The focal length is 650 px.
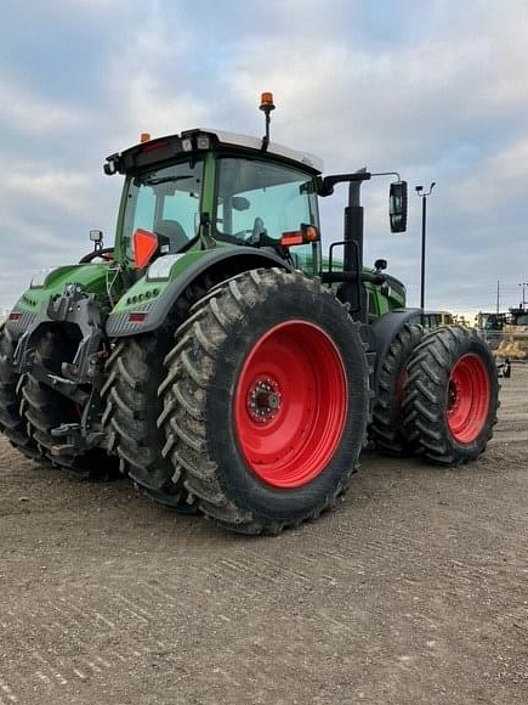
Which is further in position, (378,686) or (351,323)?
(351,323)

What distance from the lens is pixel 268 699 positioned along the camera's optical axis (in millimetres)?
2180

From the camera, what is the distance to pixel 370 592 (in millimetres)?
3045

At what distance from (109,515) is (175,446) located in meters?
1.05

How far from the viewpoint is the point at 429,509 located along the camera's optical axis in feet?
14.7

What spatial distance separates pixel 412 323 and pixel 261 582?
369 centimetres

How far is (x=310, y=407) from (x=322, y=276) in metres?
1.55

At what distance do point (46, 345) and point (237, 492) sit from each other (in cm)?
183

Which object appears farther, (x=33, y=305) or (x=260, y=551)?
(x=33, y=305)

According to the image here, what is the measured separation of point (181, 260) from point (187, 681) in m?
2.34

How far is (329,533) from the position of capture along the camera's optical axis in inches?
154

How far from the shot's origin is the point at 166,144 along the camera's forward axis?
4.70 m

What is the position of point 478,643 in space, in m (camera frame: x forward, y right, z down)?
(2.59, 0.86, 1.16)

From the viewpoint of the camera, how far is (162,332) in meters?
3.87

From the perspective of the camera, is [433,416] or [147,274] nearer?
[147,274]

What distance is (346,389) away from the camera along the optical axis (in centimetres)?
445

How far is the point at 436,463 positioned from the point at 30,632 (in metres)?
4.08

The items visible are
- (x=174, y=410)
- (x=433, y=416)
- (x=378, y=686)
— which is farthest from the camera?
(x=433, y=416)

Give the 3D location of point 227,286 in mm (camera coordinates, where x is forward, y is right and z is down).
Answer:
(3799, -214, -388)

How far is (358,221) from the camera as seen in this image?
225 inches

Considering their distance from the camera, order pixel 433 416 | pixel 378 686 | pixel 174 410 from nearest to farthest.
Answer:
pixel 378 686 → pixel 174 410 → pixel 433 416

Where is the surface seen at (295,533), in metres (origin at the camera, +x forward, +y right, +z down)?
(3.91, 0.19, 1.09)

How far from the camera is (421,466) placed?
5.83 meters
